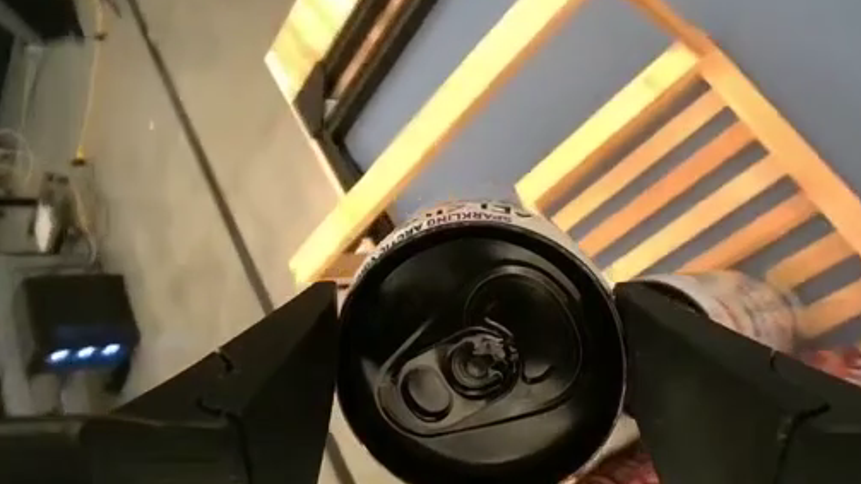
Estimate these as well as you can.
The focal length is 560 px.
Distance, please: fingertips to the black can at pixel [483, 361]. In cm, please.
1.4 cm
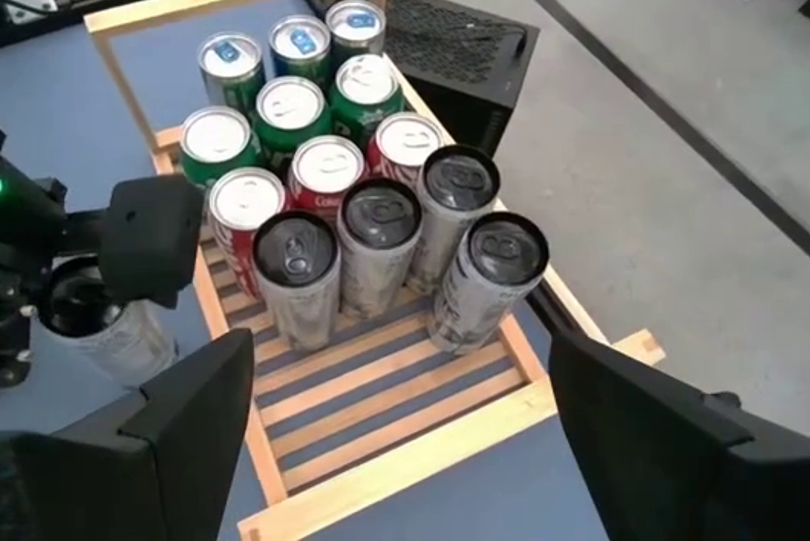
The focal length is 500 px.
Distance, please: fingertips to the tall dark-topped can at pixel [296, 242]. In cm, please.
21.4 cm
